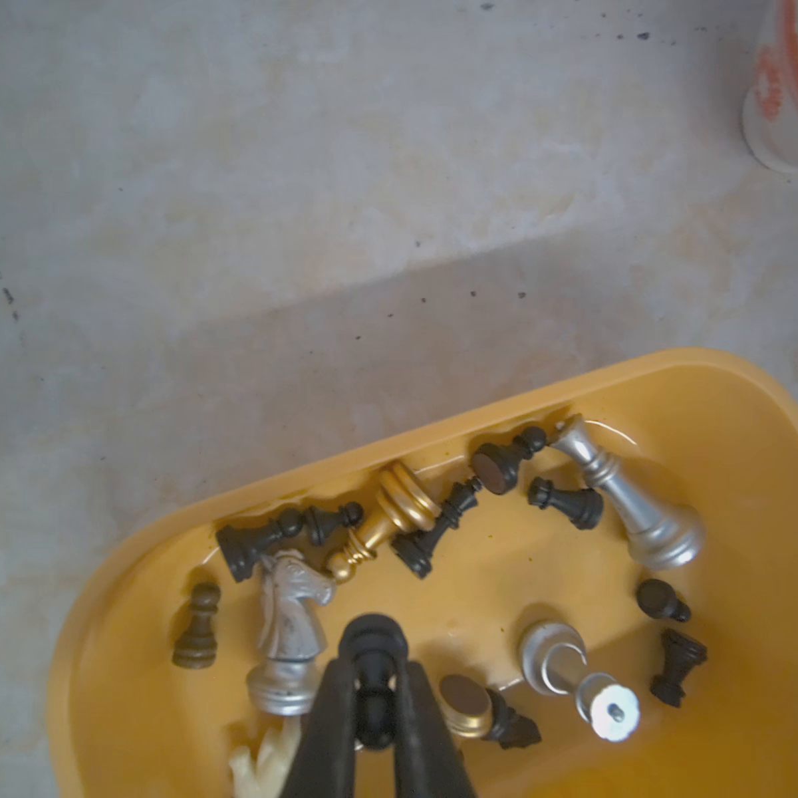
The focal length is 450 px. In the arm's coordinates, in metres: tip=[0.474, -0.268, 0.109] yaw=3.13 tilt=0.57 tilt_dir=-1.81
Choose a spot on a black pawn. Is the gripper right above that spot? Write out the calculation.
Black pawn: at (372, 632)
Going straight down, the gripper lands at: (357, 668)
Gap right in the image ≈ 0.004 m
Gap up in the image ≈ 0.006 m
Image right, in the arm's axes = (cos(yaw), sin(yaw)) = (cos(3.13), sin(3.13)) = (-1.000, 0.012)
Image up, in the arm's axes = (-sin(yaw), cos(yaw)) = (-0.012, -1.000)
Move = gap right × image right + gap up × image up = 0.004 × (-1.000, 0.012) + 0.006 × (-0.012, -1.000) = (-0.004, -0.006) m
Goal = tip + move = (0.474, -0.268) + (-0.004, -0.006) = (0.470, -0.274) m
Distance to move = √((-0.004)² + (-0.006)²) = 0.007 m
Lined up (within 0.02 m)? 0.007 < 0.02, so yes
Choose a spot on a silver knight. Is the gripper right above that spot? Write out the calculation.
Silver knight: at (292, 622)
Going straight down, the gripper lands at: (357, 668)
Gap right in the image ≈ -0.014 m
Gap up in the image ≈ -0.015 m, after correcting for the viewing angle (in raw pixels, the point is above the landing spot)
Image right, in the arm's axes = (cos(yaw), sin(yaw)) = (cos(3.13), sin(3.13)) = (-1.000, 0.012)
Image up, in the arm's axes = (-sin(yaw), cos(yaw)) = (-0.012, -1.000)
Move = gap right × image right + gap up × image up = -0.014 × (-1.000, 0.012) + (-0.015) × (-0.012, -1.000) = (0.014, 0.015) m
Goal = tip + move = (0.474, -0.268) + (0.014, 0.015) = (0.488, -0.253) m
Distance to move = √(0.014² + 0.015²) = 0.021 m
Lined up (within 0.02 m)? 0.021 ≥ 0.02, so no
